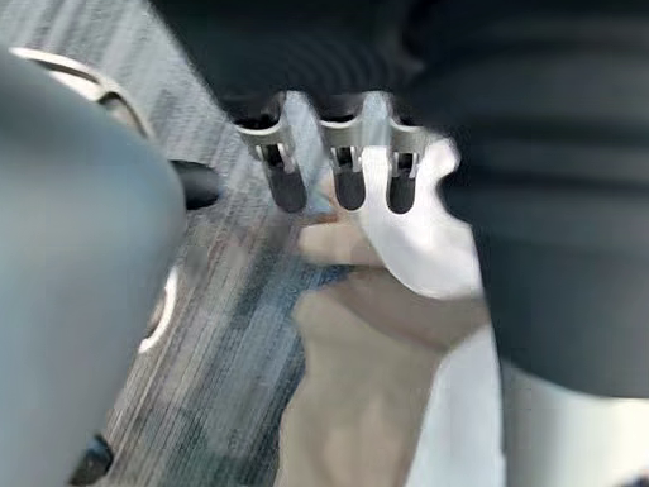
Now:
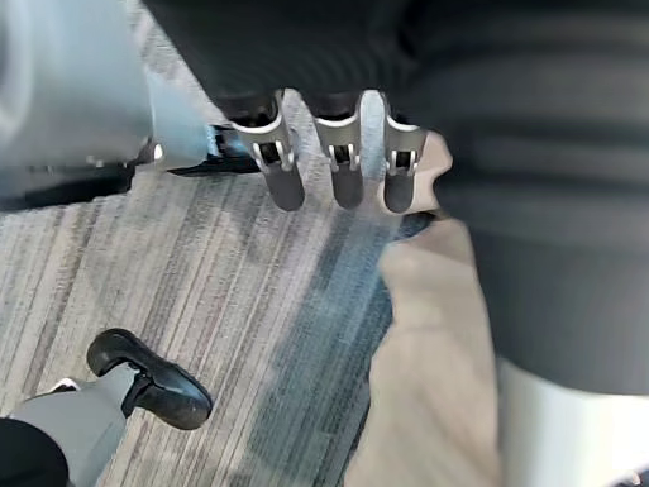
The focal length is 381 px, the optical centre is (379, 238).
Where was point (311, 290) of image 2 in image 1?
[230, 330]
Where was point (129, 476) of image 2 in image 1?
out of view
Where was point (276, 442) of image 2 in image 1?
out of view
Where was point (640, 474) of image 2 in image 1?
on the gripper
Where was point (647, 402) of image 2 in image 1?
on the gripper
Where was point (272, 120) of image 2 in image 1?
on the gripper
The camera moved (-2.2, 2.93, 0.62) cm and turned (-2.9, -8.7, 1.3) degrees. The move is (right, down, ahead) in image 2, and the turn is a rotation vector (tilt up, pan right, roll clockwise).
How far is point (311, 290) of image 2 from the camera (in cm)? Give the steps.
Match in image 1: (230, 330)
Lens distortion: small
Without the rotation = (230, 330) rotated by (2.9, 8.7, -1.3) degrees = (296, 309)
Shift in y = 309 - 290 = 19 px
Pixels from centre = 309 - 238 = 71 px
Depth = (focal length × move down - pixels from centre × move ahead) / shift = (381 × 2.93 - 71 × 0.62) / 19 = (1116.33 - 44.02) / 19 = 1072.31 / 19 = 56.4 cm
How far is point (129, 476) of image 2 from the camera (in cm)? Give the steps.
Match in image 1: out of view, so can't triangulate
Estimated depth ≈ 56.5 cm
